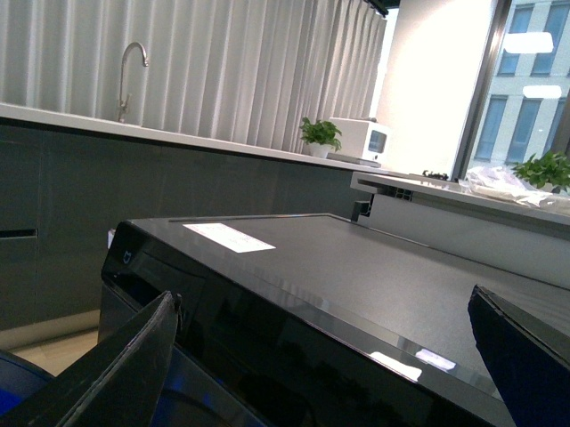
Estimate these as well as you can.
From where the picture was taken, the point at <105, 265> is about 495 millimetres away.
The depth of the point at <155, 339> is 86 millimetres.
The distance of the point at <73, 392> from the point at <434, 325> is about 372 millimetres.
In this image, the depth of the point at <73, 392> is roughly 64 millimetres.
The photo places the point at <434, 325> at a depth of 370 millimetres.
